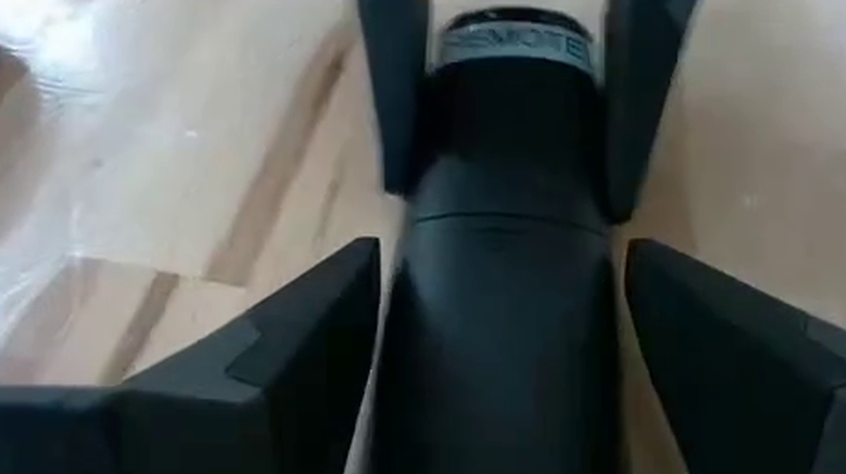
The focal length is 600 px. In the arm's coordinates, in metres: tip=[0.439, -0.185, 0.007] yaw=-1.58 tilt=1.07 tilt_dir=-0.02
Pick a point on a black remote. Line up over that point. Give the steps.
Black remote: pixel (502, 249)
Where the gripper would land: (502, 265)
Gap right in the image: about -0.001 m
Gap up in the image: about -0.003 m
Image right, in the arm's axes = (cos(yaw), sin(yaw)) = (cos(-1.58), sin(-1.58)) = (-0.009, -1.000)
Image up, in the arm's axes = (-sin(yaw), cos(yaw)) = (1.000, -0.009)
Move = gap right * image right + gap up * image up = -0.001 * (-0.009, -1.000) + (-0.003) * (1.000, -0.009) = (-0.003, 0.001) m
Goal = tip + move = (0.439, -0.185) + (-0.003, 0.001) = (0.436, -0.184) m
Distance to move = sqrt((-0.003)^2 + 0.001^2) = 0.003 m
Lined up already (within 0.02 m)? 0.003 < 0.02, so yes
